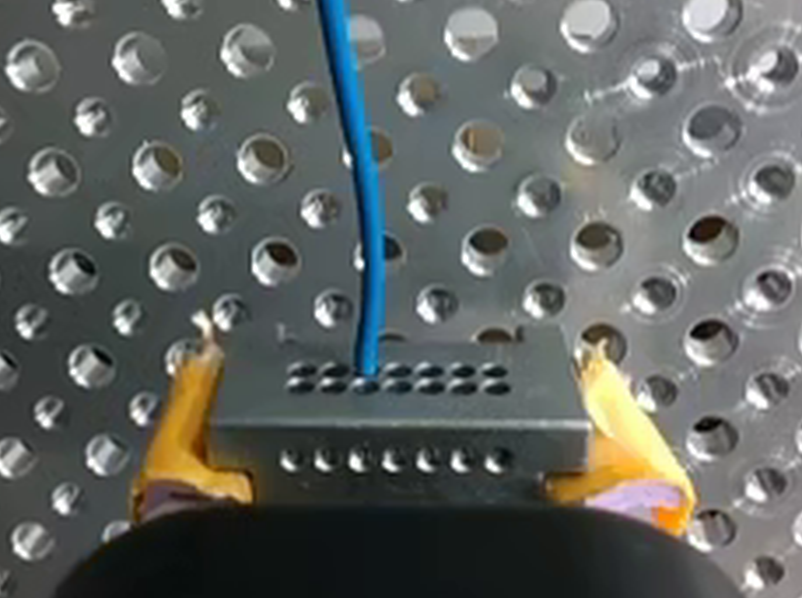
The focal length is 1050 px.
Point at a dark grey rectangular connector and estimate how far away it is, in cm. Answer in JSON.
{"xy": [453, 431], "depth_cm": 11.3}
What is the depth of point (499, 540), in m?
0.081
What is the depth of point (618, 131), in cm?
18.6
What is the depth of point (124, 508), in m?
0.222
